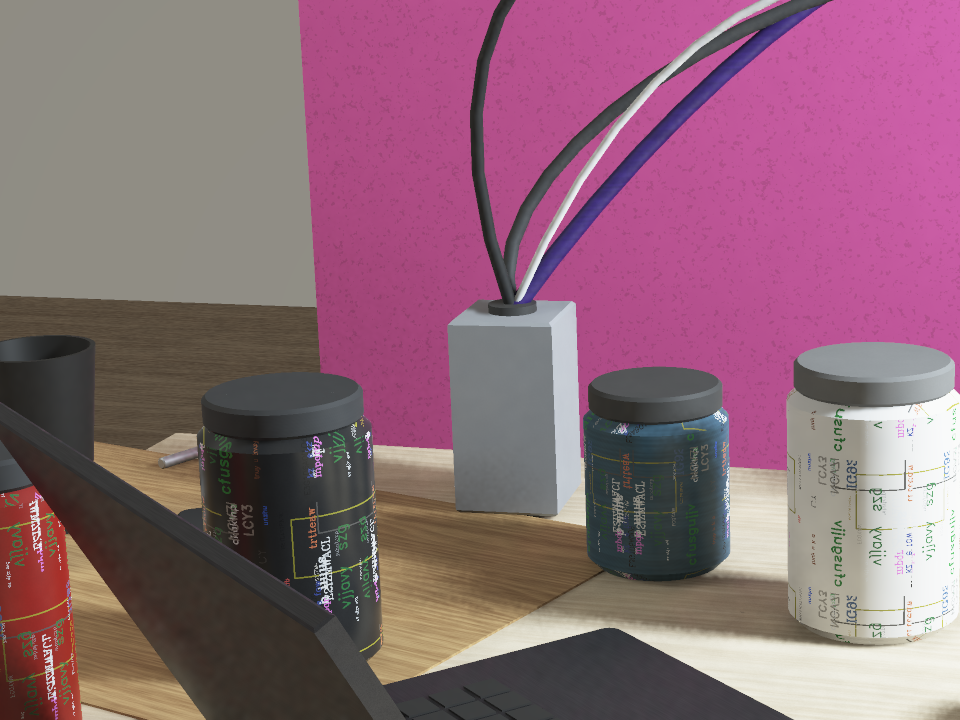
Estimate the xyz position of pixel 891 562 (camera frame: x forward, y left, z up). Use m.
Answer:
(1.025, -0.203, -0.100)

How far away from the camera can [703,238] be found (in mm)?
1609

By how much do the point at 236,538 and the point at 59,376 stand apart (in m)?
0.279

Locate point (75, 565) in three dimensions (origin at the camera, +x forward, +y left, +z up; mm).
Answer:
(1209, 235, -120)

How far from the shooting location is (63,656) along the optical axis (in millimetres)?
948

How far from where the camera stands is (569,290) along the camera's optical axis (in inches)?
65.23

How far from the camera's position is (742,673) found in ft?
3.322

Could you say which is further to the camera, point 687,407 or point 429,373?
point 429,373

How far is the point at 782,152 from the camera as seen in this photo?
5.156 ft

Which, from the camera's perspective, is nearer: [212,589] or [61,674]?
[212,589]

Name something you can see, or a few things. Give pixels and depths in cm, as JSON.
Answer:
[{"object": "jar", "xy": [297, 489], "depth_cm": 99.1}]

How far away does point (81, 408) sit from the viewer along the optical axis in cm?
125.4

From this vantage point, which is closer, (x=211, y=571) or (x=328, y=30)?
(x=211, y=571)

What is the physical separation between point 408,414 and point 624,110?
525 mm

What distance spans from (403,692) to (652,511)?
21.2cm

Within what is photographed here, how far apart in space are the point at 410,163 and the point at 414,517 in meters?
0.481

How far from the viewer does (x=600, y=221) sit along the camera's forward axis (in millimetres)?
1634

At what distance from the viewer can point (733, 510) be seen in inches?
49.73
